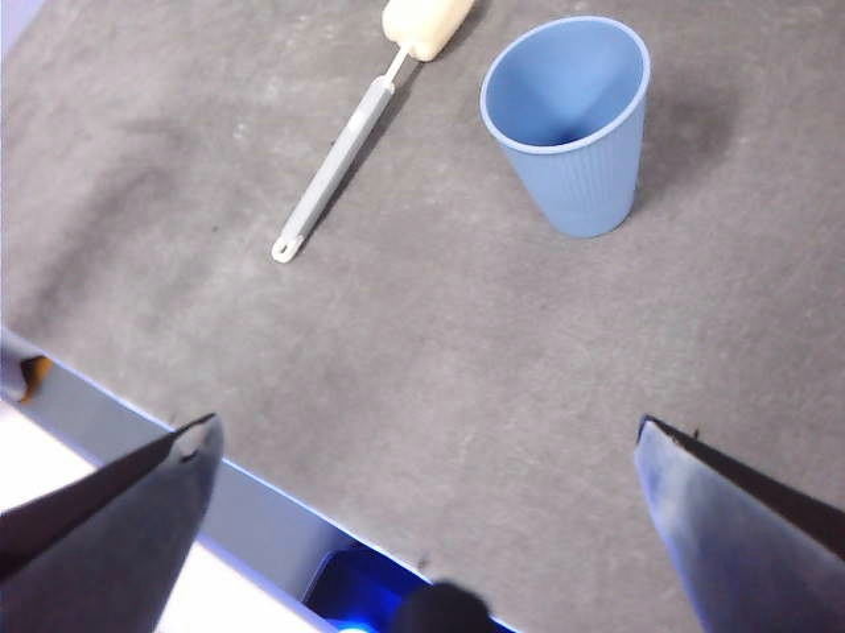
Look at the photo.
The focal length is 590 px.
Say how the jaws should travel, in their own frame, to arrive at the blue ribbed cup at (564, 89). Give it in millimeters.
Right by 76 mm; up by 69 mm; forward by 251 mm

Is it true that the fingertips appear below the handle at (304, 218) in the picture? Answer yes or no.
Yes

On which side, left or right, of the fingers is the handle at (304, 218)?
Left

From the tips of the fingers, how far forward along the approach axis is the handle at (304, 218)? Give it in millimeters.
Roughly 332 mm

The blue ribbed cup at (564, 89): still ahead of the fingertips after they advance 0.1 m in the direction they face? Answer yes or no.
Yes

